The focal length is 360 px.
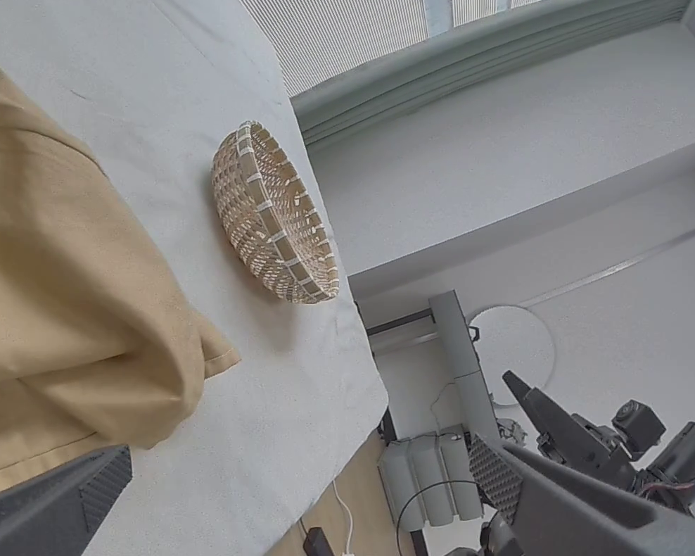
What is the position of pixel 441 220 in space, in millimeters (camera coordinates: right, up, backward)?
(491, 294, -1882)

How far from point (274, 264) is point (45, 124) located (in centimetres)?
29.6

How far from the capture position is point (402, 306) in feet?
8.458

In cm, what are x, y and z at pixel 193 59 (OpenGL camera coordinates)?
(-25.2, 37.1, -51.9)

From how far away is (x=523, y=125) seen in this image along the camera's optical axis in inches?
71.47

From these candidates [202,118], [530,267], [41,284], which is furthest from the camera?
[530,267]

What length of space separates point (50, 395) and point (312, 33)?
65.77 inches

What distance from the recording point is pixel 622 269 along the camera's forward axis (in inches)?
89.12

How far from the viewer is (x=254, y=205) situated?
1.264ft

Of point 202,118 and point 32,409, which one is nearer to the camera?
point 32,409

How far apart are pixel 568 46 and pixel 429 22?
90.6 centimetres

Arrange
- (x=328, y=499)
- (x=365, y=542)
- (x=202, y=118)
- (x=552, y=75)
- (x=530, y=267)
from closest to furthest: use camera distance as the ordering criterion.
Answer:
(x=202, y=118)
(x=328, y=499)
(x=365, y=542)
(x=552, y=75)
(x=530, y=267)

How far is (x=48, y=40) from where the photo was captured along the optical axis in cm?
22.0

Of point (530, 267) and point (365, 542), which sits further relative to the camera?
point (530, 267)

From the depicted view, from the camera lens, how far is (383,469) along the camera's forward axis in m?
2.135

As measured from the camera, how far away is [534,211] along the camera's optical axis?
1.853m

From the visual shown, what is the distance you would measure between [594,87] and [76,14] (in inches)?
94.13

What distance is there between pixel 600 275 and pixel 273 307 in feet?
8.458

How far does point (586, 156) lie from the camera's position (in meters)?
1.733

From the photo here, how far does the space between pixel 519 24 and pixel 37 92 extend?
6.646 ft

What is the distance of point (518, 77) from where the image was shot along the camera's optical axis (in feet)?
6.049

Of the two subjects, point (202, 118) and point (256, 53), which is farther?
point (256, 53)

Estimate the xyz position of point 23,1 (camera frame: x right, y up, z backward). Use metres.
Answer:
(-0.279, 0.249, -0.192)
